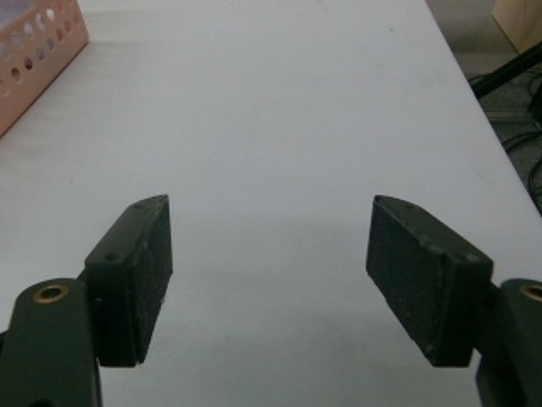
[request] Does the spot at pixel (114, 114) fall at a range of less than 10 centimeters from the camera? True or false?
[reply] False
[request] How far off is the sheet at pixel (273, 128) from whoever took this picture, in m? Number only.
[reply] 0.202
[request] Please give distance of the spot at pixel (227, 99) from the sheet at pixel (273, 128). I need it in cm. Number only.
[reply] 4.3
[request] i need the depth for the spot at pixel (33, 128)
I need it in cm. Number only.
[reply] 21.9
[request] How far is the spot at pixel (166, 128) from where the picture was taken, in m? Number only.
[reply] 0.209
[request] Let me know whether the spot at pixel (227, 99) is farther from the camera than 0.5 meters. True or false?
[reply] False
